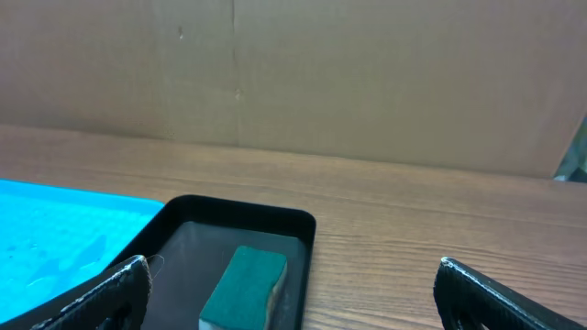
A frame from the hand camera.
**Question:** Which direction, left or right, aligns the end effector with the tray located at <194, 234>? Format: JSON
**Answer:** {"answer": "left"}

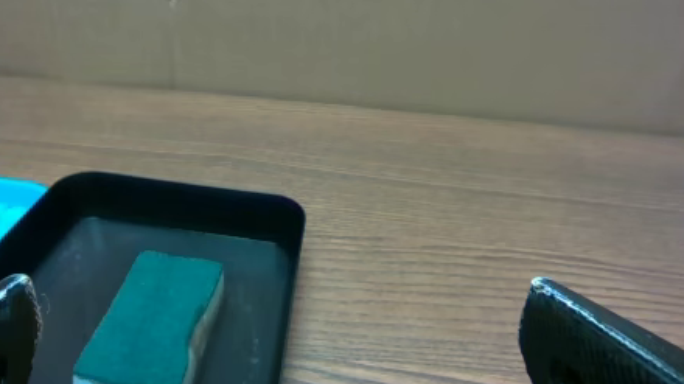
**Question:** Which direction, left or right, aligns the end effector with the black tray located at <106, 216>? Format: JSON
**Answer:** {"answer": "left"}

